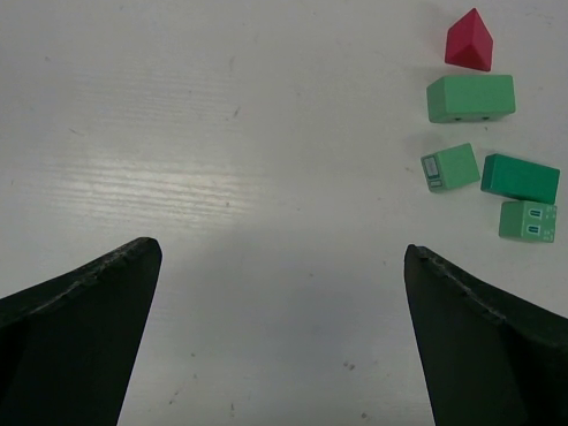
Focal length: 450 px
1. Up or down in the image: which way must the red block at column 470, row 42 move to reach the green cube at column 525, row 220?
down
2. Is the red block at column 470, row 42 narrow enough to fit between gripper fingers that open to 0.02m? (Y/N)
N
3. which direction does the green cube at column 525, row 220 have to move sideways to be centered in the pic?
left
